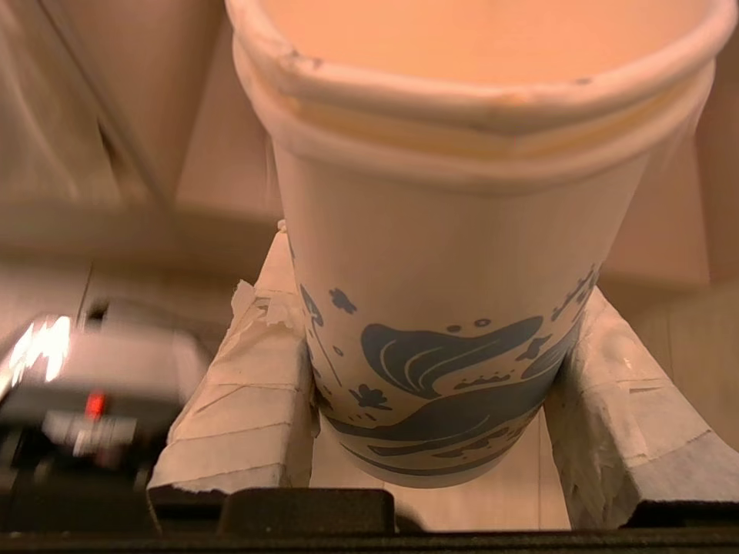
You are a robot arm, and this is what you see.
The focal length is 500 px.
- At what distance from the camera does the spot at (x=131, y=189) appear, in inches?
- 27.1 in
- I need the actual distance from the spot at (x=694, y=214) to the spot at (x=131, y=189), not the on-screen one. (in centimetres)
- 85.1 cm
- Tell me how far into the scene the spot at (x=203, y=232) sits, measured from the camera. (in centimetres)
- 78.8 cm
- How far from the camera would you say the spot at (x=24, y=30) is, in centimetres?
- 53.9 cm
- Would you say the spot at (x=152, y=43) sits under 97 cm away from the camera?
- Yes
